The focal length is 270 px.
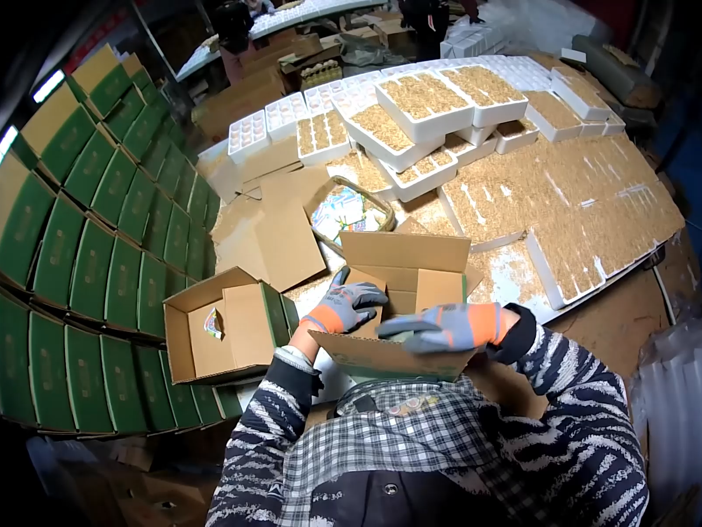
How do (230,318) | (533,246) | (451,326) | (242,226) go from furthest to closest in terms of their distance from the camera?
1. (242,226)
2. (533,246)
3. (230,318)
4. (451,326)

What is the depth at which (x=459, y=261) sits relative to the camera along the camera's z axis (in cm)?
48.5

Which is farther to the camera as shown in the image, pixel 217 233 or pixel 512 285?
pixel 217 233

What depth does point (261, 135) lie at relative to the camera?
98.4 centimetres

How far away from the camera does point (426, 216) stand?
76.3 centimetres

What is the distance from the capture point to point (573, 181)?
0.63m

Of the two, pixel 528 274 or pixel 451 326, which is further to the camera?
pixel 528 274

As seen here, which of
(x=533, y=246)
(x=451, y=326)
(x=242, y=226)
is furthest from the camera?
(x=242, y=226)

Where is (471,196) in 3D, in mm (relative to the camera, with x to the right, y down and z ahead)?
(333, -187, 683)

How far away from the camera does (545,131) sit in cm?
67.6

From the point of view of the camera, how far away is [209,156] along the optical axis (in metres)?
1.10

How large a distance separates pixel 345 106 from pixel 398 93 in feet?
1.04

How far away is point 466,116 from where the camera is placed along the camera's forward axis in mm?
561

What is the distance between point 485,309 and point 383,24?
8.535 ft

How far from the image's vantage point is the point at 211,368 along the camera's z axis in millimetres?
516

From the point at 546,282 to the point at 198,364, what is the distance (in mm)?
915

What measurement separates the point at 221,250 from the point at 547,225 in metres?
1.02

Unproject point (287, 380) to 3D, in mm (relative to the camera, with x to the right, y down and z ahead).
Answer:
(-103, 180, 384)

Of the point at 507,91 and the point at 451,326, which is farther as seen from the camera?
the point at 507,91

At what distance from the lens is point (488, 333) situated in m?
0.30

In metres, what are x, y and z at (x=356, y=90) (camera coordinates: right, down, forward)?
(0.002, -0.667, 0.891)

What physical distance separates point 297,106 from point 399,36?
168.9 centimetres

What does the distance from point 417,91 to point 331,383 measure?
79.4cm
